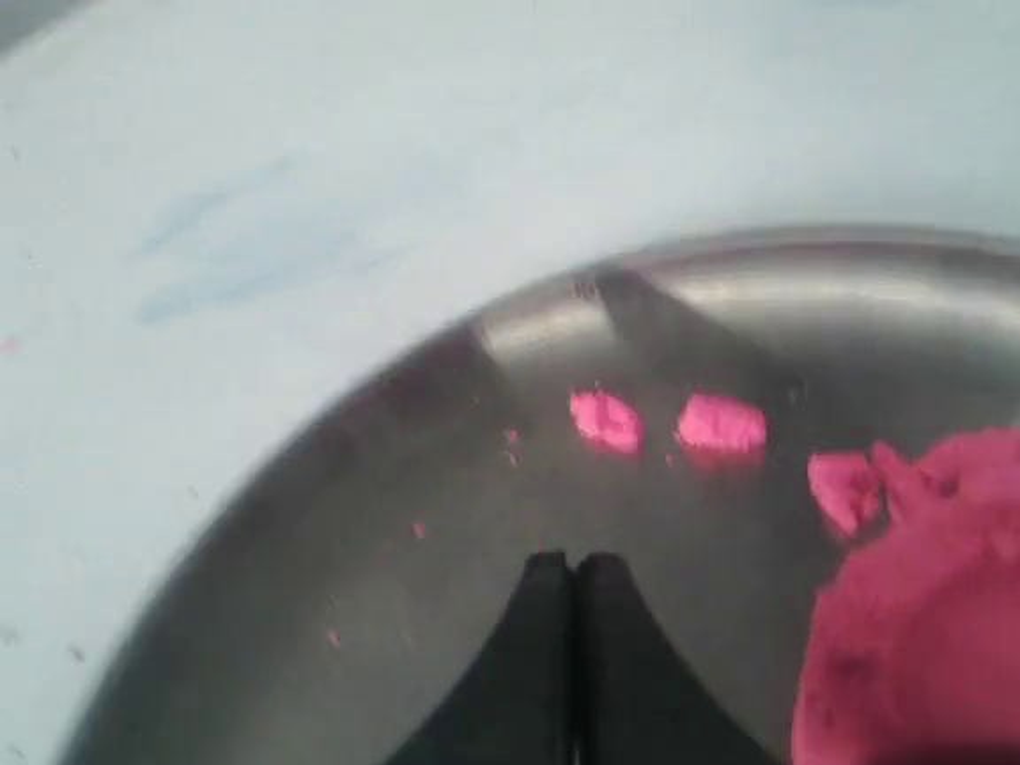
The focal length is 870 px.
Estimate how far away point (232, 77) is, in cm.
29.6
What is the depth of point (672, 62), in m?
0.265
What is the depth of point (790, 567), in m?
0.146
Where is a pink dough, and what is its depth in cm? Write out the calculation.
Position in the image: (608, 424)
Opposite edges: (571, 409), (643, 433)
Span in the image = √((643 - 571)² + (433 - 409)²) = 76 px
Physical span ≈ 1.5 cm
Distance from the camera = focal length × physical span / span in the image = 870 × 1.5 / 76 = 17.2 cm
